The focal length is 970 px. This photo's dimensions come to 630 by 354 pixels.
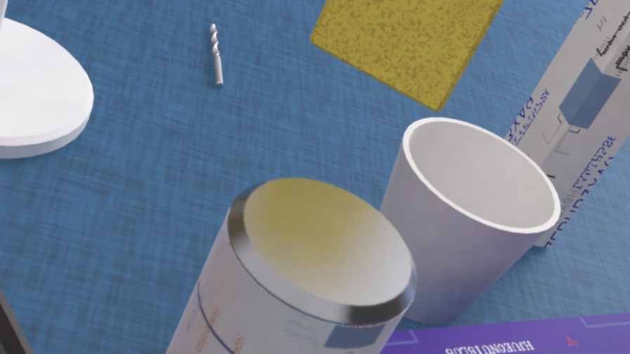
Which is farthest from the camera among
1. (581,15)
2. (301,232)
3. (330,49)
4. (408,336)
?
(581,15)

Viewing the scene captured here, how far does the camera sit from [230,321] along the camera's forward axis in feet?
0.990

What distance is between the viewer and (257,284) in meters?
0.290

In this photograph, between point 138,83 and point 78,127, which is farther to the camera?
point 138,83

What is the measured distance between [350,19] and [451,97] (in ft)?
1.089

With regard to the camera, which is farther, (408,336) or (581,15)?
(581,15)

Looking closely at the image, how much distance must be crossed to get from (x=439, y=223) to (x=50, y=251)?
0.176 metres

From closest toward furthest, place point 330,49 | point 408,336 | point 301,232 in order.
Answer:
point 301,232 < point 330,49 < point 408,336

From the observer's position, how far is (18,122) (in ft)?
1.542

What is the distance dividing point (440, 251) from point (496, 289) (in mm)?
96

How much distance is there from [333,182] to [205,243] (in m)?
0.108

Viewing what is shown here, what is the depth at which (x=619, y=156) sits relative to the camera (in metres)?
0.725

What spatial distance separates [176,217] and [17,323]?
0.409 ft

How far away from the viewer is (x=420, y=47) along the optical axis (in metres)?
0.371

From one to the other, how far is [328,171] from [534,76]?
0.284 metres

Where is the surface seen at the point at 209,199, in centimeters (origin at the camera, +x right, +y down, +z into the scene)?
(-5.5, 1.2, 50.3)

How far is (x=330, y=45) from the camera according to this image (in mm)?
383

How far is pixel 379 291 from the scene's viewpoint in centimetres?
30.1

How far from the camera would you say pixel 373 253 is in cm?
31.4

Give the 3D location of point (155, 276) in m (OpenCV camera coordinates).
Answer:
(-0.073, 0.046, 0.445)

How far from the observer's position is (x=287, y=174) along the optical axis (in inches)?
21.51

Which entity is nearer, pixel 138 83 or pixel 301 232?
pixel 301 232

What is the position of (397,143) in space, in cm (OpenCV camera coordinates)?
(5.3, -2.1, 61.8)
